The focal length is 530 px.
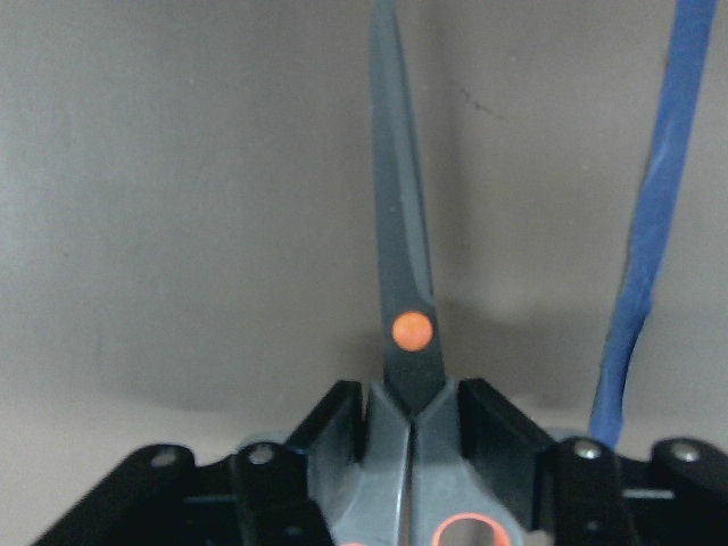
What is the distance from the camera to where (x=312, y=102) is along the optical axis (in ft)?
0.457

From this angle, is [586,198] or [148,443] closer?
[586,198]

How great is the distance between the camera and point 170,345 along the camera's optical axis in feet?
0.518

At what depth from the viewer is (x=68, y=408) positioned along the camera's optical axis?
16.3cm

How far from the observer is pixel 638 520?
0.099 metres

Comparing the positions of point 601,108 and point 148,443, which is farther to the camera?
point 148,443

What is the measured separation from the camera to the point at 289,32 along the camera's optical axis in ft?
0.442

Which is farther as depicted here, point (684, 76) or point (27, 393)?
point (27, 393)

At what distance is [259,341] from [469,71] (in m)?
0.095

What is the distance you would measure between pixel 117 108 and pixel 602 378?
0.517 feet

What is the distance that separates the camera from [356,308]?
0.508 feet

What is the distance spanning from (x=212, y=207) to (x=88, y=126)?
38 millimetres

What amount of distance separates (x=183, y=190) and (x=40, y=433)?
9.2 centimetres

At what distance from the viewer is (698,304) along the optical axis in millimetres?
155

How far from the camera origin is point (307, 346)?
15.8 cm

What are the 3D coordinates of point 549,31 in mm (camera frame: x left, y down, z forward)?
(-45, -61, 135)

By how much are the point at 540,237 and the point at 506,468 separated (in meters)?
0.064

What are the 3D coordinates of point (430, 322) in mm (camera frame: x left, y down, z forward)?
(-15, 13, 137)

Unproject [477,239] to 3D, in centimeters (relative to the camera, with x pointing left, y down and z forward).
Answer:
(-2.9, -0.9, 14.9)

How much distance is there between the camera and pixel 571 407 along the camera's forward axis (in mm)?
164

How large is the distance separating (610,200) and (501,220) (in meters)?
0.030
